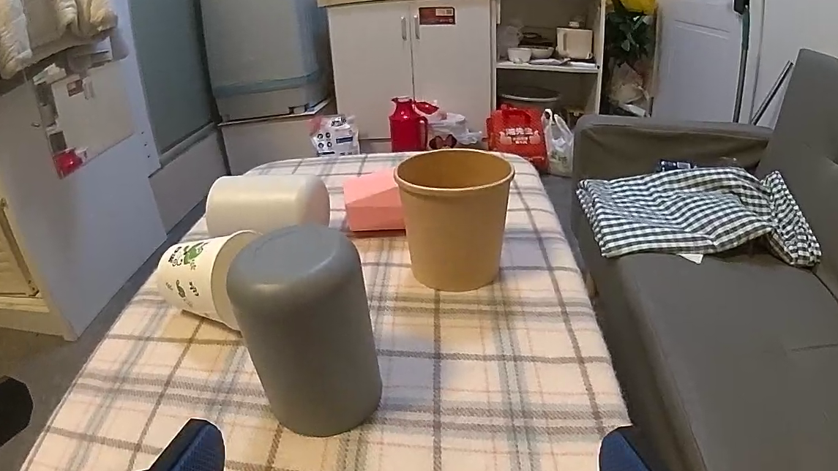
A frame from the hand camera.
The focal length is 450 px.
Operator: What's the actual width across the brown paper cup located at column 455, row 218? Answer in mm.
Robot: 74 millimetres
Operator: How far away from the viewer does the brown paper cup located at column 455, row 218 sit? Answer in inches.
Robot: 12.1 inches
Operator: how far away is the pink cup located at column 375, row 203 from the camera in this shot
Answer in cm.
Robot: 39.9 centimetres
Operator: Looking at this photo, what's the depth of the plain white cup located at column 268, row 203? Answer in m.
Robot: 0.373 metres
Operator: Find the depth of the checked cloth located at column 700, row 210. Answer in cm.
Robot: 77.9 centimetres
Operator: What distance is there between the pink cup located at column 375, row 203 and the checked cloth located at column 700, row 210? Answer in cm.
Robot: 73.2 centimetres
